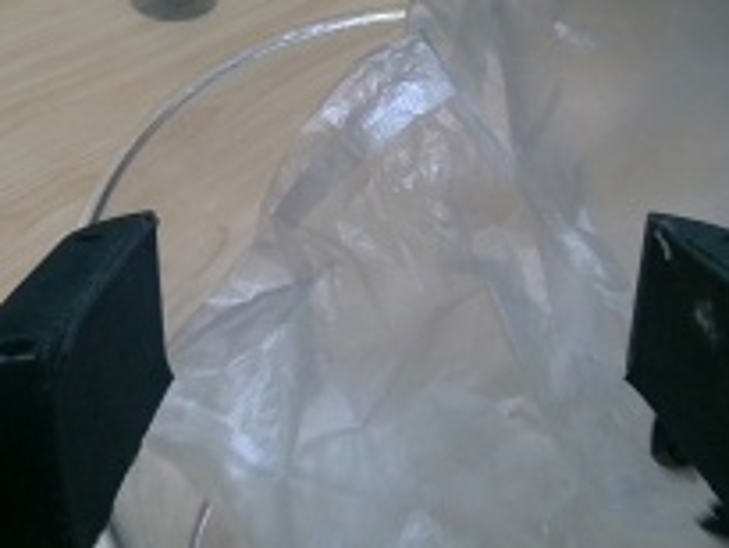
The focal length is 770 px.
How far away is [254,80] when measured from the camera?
0.394 meters

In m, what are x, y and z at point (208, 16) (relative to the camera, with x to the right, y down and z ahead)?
(-0.088, -0.145, 0.422)

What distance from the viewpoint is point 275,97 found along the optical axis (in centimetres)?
38.8

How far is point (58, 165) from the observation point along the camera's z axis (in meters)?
0.340

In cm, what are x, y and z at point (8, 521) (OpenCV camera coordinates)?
(-3.3, 2.3, 7.1)

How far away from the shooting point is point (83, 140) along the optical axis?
0.351 meters

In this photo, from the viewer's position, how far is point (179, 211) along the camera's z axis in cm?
33.4

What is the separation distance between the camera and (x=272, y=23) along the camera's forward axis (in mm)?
426

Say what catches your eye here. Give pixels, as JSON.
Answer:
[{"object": "bag", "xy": [563, 154]}]

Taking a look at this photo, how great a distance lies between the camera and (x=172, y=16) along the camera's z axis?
41.8cm

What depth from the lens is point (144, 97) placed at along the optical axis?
14.74 inches
